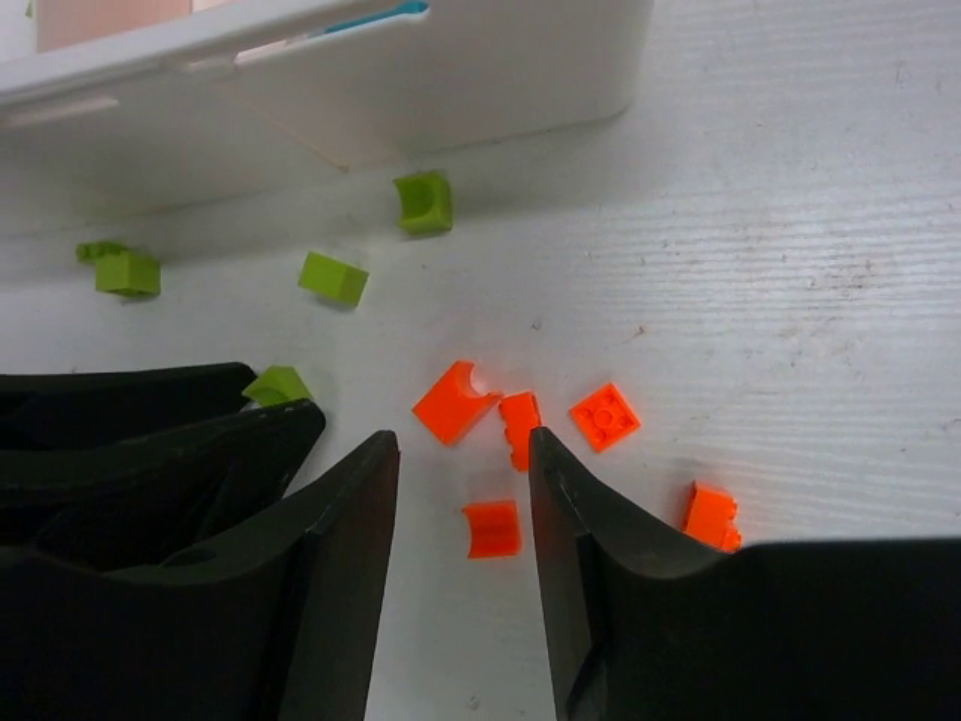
Query: If the green lego at pixel (x=425, y=194) is nudged a bit to the left in the camera view, does the horizontal gap between it and the small orange-red plastic brick at pixel (x=605, y=419) shrink?
Result: No
Query: Which word wrongly describes where the lime-green brick at pixel (x=332, y=278) is relative to the small orange-red plastic brick at pixel (x=605, y=419), left or right?
Result: Right
Query: Trimming the picture strip by strip from its bottom, does the small orange-red plastic brick at pixel (x=605, y=419) survive longer than the green lego at pixel (x=425, y=194)?
Result: No
Query: Taking the top-left corner as the origin, which would have the maximum y pixel coordinate, the small orange-red plastic brick at pixel (x=605, y=419) or the lime-green brick at pixel (x=332, y=278)?
Result: The small orange-red plastic brick
Query: Moving sideways, through which edge could the lime-green brick at pixel (x=332, y=278) leave the frame only after the longer trip: right or left?
Result: Right
